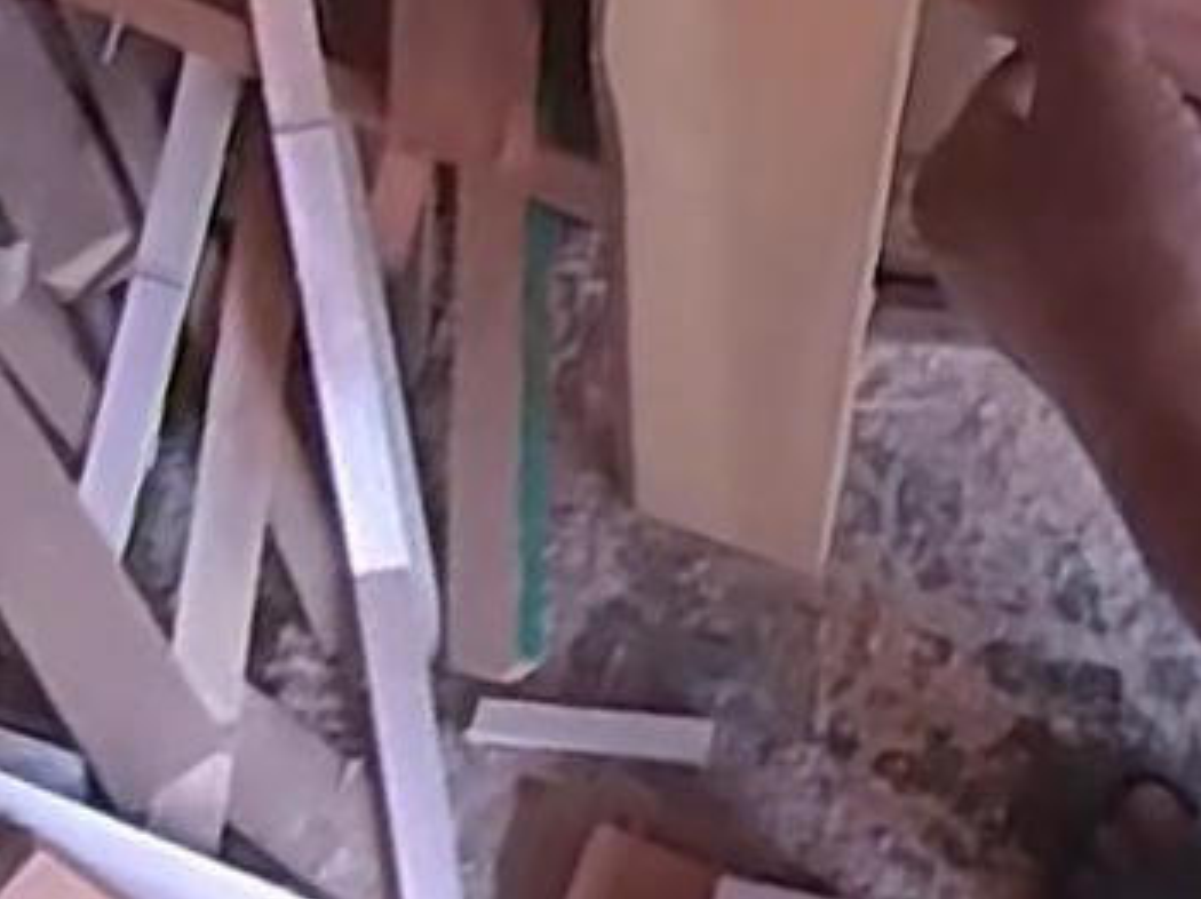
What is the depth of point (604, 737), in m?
1.178
